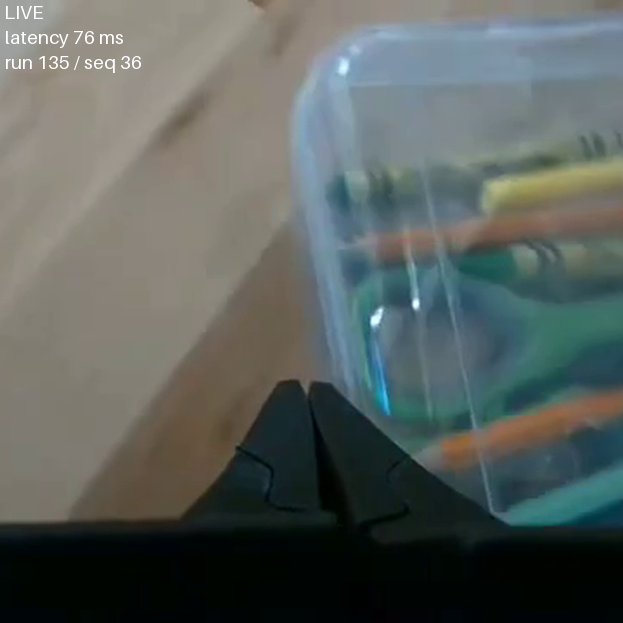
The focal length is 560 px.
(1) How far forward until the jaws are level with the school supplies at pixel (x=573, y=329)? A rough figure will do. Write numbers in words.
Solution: six centimetres
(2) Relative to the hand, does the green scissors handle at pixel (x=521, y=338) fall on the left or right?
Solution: right
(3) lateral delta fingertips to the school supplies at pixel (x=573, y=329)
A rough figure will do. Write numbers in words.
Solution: right: eight centimetres
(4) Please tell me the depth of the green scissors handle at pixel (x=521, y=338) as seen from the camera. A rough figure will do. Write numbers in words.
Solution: sixteen centimetres
